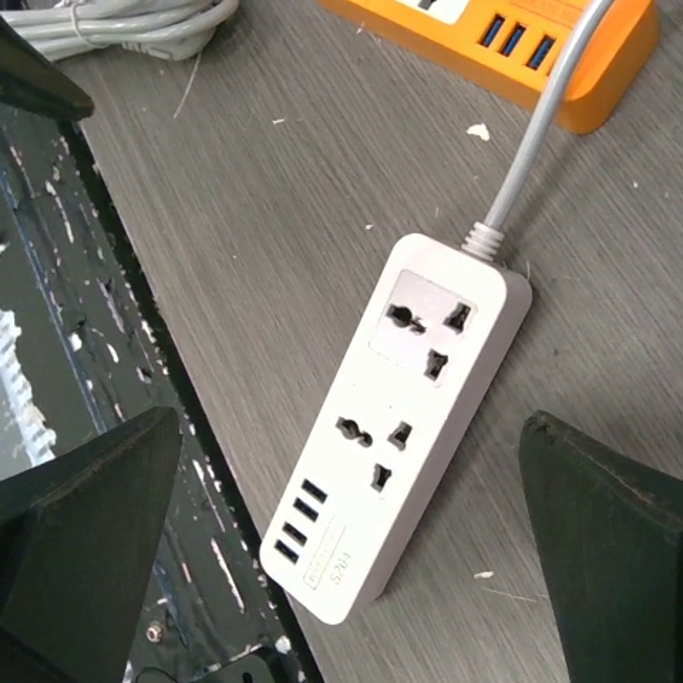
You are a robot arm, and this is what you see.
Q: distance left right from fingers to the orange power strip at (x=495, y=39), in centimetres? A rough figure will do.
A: right by 5 cm
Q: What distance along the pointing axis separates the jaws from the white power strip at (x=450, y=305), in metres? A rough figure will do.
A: roughly 0.07 m
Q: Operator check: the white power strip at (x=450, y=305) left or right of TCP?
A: right
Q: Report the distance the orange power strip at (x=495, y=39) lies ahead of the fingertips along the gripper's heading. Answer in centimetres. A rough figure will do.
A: roughly 15 cm
